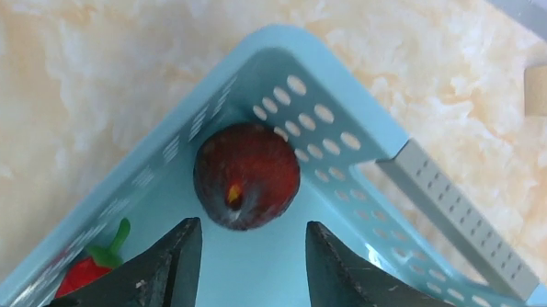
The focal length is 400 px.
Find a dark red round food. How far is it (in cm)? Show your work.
Position in the image: (247, 170)
Endpoints: (199, 199), (293, 151)
Span in pixels = sqrt((293 - 199)^2 + (199 - 151)^2) = 106 px
Real span: about 4.8 cm
Depth = focal length * real span / span in pixels = 400 * 4.8 / 106 = 18.1 cm
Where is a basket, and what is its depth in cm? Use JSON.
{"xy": [282, 85], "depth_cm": 15.5}
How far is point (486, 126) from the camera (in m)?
0.25
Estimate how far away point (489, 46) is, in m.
0.25
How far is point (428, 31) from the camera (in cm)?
24.1
